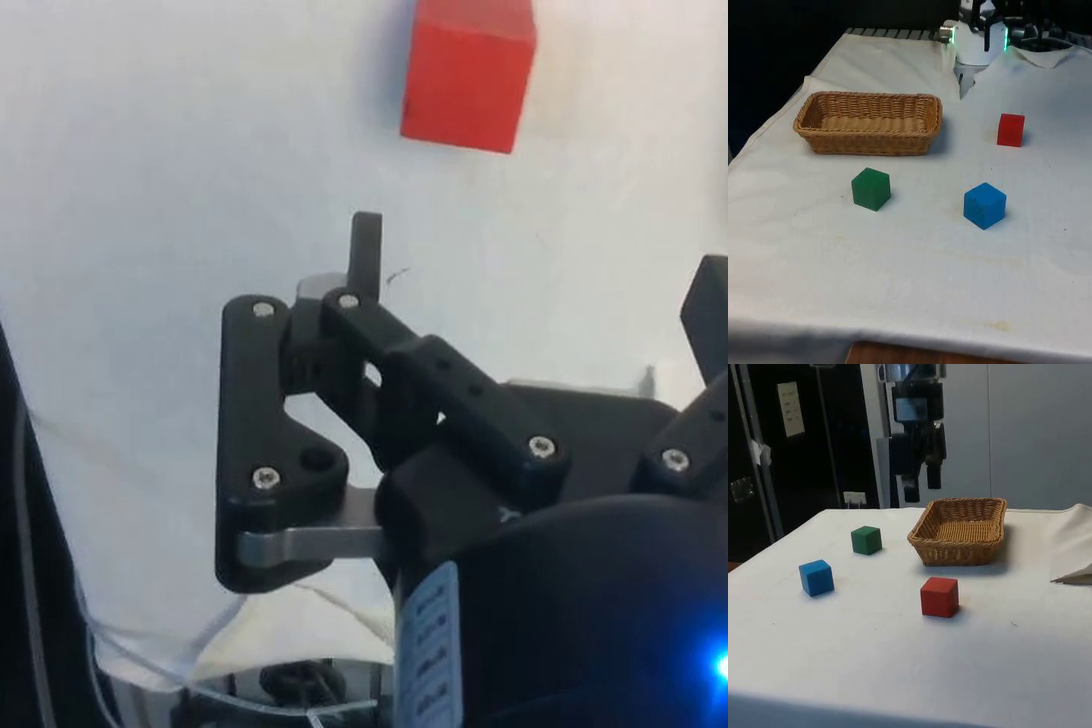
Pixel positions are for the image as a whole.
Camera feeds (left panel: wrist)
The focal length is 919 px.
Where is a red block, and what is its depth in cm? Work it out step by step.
Position in the image: (467, 78)
Endpoints: (409, 61), (529, 78)
Size in pixels = √((529 − 409)² + (78 − 61)²) = 121 px
Real size ≈ 4.9 cm
Depth = focal length × real size / size in pixels = 919 × 4.9 / 121 = 37.2 cm
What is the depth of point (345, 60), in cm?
42.2
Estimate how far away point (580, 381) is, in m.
0.538
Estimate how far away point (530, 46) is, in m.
0.364
